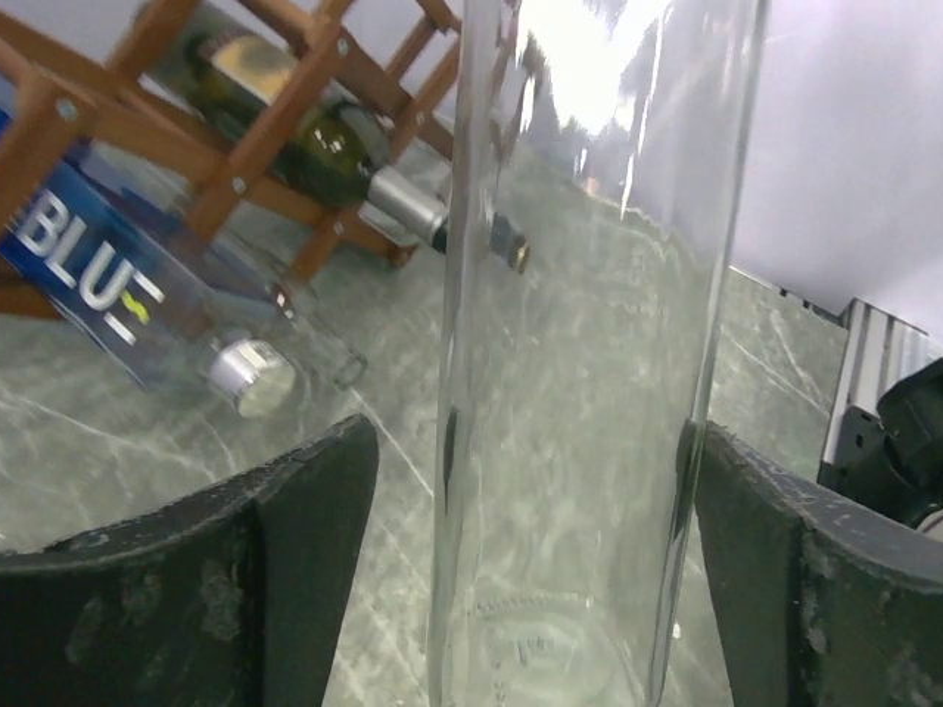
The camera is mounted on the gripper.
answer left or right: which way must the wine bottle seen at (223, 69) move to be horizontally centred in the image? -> right
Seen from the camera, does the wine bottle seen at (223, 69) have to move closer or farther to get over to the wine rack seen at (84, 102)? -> closer
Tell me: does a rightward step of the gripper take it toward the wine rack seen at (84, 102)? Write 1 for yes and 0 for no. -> 0
